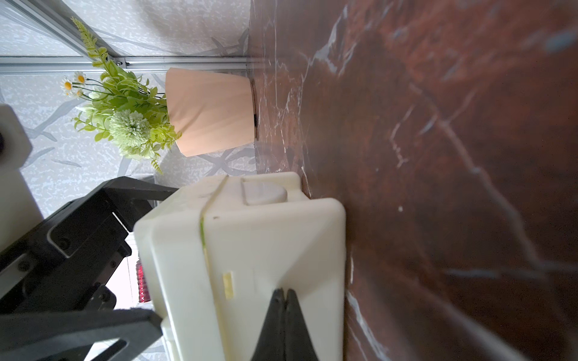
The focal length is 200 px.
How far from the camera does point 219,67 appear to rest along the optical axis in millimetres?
638

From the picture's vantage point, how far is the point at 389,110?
66mm

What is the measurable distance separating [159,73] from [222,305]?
2.379 ft

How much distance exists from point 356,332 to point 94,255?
18.8 cm

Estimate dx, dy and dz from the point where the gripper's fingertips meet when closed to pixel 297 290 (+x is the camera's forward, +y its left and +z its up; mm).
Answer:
(3, -7, 1)

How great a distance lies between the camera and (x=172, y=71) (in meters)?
0.448

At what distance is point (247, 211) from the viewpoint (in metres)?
0.092

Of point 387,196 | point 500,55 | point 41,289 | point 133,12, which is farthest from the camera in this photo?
point 133,12

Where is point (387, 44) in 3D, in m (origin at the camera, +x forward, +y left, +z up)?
(0.064, -0.033, 0.040)

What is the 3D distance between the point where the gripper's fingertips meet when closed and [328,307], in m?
0.028

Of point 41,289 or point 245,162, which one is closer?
point 41,289

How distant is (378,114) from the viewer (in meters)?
0.071

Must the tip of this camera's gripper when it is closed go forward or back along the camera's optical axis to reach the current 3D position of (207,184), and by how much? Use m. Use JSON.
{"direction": "forward", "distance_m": 0.045}

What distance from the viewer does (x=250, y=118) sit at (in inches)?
19.06

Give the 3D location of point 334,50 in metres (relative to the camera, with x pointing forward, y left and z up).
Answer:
(0.096, -0.025, 0.058)

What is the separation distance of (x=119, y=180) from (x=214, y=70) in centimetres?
56.7

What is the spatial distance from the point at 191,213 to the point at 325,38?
10.3 centimetres

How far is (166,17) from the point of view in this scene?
0.456 metres

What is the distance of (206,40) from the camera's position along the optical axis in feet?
1.811

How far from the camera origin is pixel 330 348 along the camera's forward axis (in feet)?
0.375

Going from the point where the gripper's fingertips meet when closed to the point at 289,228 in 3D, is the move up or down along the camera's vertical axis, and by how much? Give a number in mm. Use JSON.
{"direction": "up", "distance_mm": 31}

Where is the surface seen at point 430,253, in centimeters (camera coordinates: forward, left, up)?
(5.7, -4.1, -1.9)

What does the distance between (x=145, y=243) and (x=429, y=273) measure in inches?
4.17

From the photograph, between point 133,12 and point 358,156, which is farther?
point 133,12

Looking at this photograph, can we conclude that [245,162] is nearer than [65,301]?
No

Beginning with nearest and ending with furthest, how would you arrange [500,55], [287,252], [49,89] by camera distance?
[500,55] → [287,252] → [49,89]

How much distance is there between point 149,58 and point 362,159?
2.445ft
